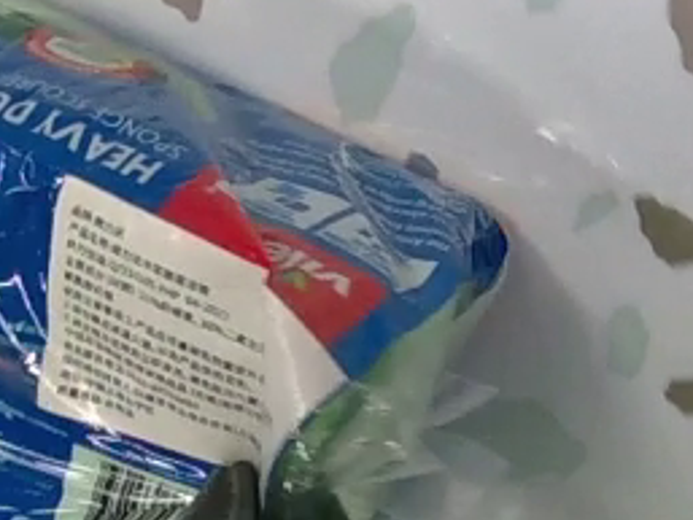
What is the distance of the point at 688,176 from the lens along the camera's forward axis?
6.30 inches

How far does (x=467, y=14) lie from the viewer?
17.3 centimetres

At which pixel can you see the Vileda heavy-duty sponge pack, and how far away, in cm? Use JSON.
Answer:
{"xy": [20, 300], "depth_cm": 14.0}

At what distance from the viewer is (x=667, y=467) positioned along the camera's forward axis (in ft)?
0.55

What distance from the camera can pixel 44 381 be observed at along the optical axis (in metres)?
0.14

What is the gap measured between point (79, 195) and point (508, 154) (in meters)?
0.07

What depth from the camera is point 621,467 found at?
0.17m

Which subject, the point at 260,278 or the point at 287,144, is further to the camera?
the point at 287,144

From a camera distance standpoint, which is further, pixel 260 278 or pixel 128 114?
pixel 128 114

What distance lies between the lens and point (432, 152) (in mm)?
179

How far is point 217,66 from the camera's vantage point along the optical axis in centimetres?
19.7

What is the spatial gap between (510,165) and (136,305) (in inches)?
2.72

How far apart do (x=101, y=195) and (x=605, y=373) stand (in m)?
0.09

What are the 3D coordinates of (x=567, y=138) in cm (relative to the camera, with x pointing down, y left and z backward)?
(-1.8, -3.4, -16.8)

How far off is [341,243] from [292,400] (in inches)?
0.89

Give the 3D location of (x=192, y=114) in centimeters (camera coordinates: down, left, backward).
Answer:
(-2.1, 2.3, -15.8)

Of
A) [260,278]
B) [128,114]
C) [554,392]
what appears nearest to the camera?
[260,278]

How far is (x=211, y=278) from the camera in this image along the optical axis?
0.418ft
